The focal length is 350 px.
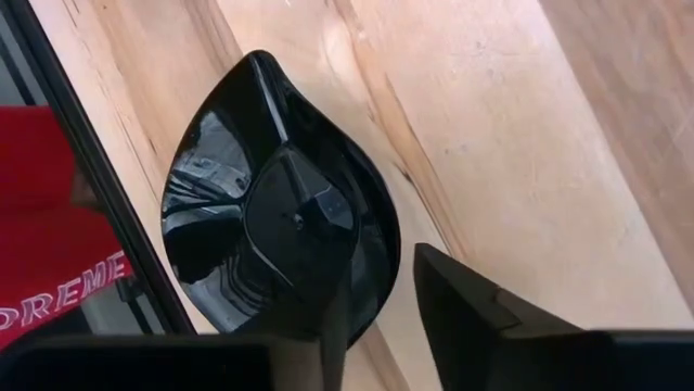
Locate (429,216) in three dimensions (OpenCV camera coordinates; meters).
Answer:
(0.025, 0.007, 0.115)

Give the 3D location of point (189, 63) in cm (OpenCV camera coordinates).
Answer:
(-6.7, -5.4, 14.3)

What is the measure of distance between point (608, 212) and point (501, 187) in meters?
0.028

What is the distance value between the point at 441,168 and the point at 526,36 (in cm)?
4.3

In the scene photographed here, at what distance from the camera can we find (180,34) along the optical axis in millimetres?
142

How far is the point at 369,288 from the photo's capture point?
100 millimetres

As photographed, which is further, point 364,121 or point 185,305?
point 185,305

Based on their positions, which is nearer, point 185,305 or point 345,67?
point 345,67

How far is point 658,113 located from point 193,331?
19.0cm

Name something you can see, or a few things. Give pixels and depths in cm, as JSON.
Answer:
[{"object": "leaf-shaped plate", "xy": [272, 244], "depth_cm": 10.2}]

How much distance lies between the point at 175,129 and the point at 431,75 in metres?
0.112

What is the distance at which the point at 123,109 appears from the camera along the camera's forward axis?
0.163 m

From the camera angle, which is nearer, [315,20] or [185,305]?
[315,20]

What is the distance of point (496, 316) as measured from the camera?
0.062 m

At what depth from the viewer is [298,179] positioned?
0.100m

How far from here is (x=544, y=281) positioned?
10.4 cm

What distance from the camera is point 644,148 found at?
0.089 m

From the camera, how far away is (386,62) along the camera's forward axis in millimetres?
111
